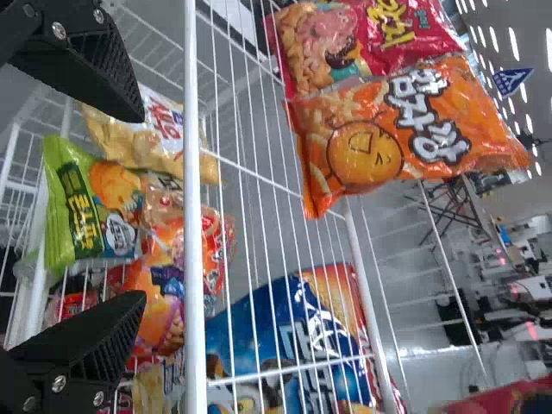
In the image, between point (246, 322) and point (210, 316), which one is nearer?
point (246, 322)

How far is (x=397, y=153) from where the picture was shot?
0.345 m

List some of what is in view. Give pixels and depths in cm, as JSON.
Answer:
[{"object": "green bag", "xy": [87, 203], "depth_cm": 41.0}]

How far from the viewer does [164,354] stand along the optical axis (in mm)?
446

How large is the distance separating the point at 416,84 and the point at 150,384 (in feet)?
1.517

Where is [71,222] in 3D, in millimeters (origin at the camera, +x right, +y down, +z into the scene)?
(-246, 20, 398)

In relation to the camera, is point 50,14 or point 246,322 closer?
point 50,14

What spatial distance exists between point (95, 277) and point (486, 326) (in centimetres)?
424.2

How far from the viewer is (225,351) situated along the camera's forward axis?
383mm

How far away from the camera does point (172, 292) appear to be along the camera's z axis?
43.6cm

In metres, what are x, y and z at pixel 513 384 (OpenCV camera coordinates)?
(0.186, 0.143, 0.268)

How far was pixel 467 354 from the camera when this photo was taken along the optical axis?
3.749 m

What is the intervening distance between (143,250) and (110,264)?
0.086 metres

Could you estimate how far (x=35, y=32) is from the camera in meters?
0.093

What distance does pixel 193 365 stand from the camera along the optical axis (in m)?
0.191

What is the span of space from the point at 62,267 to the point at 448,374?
3.640 m

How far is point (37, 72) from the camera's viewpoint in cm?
11.4

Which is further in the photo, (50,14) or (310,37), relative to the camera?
(310,37)
